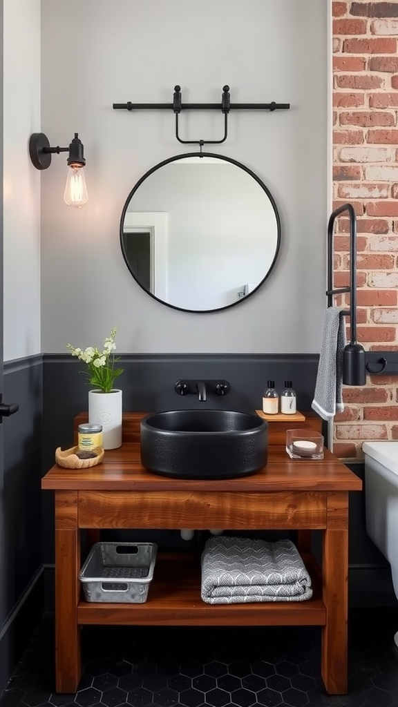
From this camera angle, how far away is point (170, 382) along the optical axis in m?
2.14

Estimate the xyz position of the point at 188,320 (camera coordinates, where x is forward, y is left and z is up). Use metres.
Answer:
(2.14, 0.04, 0.14)

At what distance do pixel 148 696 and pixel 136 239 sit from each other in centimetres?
162

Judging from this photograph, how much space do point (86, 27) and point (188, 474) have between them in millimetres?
1822

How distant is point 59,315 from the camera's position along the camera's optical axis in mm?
2139

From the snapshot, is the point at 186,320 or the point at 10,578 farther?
the point at 186,320

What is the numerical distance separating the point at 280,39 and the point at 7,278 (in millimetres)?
1465

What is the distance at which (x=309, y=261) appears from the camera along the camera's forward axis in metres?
2.14

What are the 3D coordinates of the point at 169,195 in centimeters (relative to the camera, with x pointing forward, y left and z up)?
(210, 12, 64)

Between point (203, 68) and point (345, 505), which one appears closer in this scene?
point (345, 505)

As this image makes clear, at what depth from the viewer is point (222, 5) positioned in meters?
2.10

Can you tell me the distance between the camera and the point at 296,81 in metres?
2.12

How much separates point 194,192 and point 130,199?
10.2 inches

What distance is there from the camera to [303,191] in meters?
2.13

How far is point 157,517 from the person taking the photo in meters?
1.62

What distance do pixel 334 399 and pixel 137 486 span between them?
761 millimetres

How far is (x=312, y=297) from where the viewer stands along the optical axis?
2.15 m

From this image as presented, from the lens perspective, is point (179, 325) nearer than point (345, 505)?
No

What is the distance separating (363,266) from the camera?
2084 millimetres

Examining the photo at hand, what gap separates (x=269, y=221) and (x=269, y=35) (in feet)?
2.48

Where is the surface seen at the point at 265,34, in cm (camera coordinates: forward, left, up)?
(211, -27, 130)
